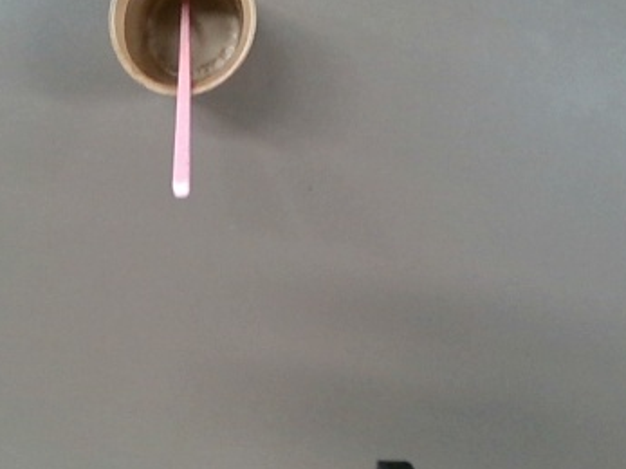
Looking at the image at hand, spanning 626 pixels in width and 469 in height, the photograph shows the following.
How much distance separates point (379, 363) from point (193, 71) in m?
0.270

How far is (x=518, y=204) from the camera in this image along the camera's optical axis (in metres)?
0.554

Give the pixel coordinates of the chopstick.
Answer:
(181,130)

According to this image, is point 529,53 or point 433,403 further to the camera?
point 433,403

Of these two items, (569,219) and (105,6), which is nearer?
(105,6)

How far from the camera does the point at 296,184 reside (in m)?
0.528

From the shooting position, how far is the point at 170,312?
1.766 ft

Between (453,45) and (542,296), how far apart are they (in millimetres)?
207

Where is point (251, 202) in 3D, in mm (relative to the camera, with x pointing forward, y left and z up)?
(527, 47, 24)

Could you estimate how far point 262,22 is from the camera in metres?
0.500

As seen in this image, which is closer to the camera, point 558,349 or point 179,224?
point 179,224

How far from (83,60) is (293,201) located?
18.6 centimetres

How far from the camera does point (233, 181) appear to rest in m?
0.522

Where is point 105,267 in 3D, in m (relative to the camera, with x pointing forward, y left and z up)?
(0.524, 0.160, -0.026)

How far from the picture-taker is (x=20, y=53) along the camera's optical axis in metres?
0.482

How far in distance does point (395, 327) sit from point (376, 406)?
69mm

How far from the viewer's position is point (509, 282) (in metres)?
0.567

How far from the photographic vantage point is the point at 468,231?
0.553 metres
